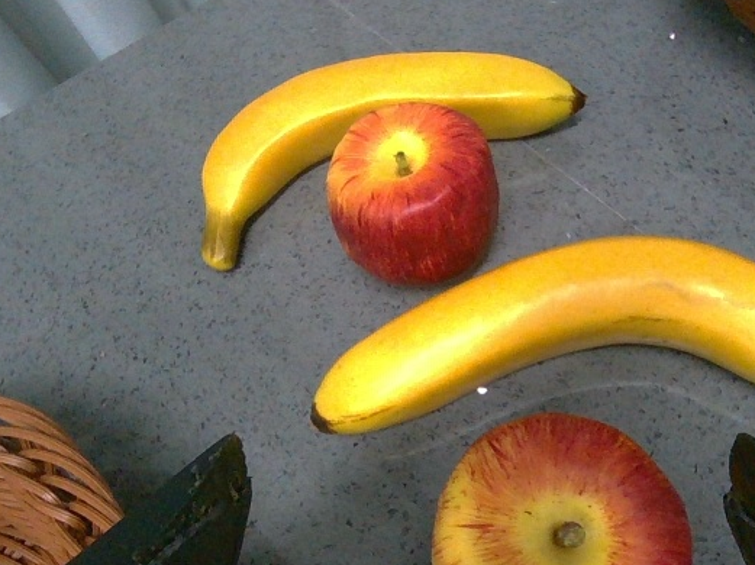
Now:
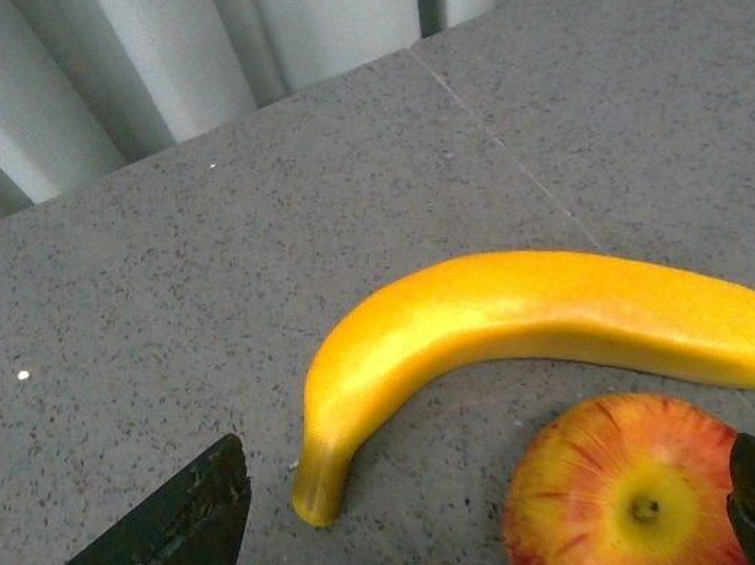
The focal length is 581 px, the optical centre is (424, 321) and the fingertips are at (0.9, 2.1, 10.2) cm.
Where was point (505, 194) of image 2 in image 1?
[356, 48]
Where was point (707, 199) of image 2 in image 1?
[510, 24]
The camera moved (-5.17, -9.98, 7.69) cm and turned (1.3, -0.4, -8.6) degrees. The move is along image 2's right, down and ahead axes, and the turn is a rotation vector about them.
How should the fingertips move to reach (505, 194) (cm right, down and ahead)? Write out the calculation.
In image 1: (356, 48)
Lens distortion: small
With the camera's turn undone = (356, 48) rotated by (-1.3, 0.4, 8.6) degrees = (401, 57)
Parallax in y = 57 - 194 = -137 px
Pixels from centre = 57 - 321 = -264 px
Depth = (focal length * move down - pixels from centre * move ahead) / parallax = (581 * (-9.98) - (-264) * 7.69) / (-137) = (-5798.38 - (-2030.16)) / (-137) = -3768.22 / (-137) = 27.5 cm
Right of the camera = (x - centre x) * depth / focal length = (505 - 424) * 27.5 / 581 = 3.8 cm
Down from the camera = (y - centre y) * depth / focal length = (194 - 321) * 27.5 / 581 = -6.0 cm
Offset = (right, down, depth) - fingertips = (3.8, -6.0, 27.5) - (0.9, 2.1, 10.2) = (2.9, -8.1, 17.3) cm
Would closing now pinch that exact spot? no
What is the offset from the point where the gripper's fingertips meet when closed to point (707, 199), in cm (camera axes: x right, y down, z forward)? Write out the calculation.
In image 1: (510, 24)
Lens distortion: small
With the camera's turn undone = (510, 24) rotated by (-1.3, 0.4, 8.6) degrees = (555, 56)
Parallax in x = 555 - 707 = -152 px
Pixels from centre = 555 - 424 = 131 px
Depth = (focal length * move right - pixels from centre * move ahead) / parallax = (581 * (-5.17) - 131 * 7.69) / (-152) = (-3003.77 - 1007.39) / (-152) = -4011.16 / (-152) = 26.4 cm
Right of the camera ~ 13.0 cm
Down from the camera ~ -5.6 cm
Offset = (right, down, depth) - fingertips = (13.0, -5.6, 26.4) - (0.9, 2.1, 10.2) = (12.1, -7.7, 16.2) cm
Would closing now pinch that exact spot? no
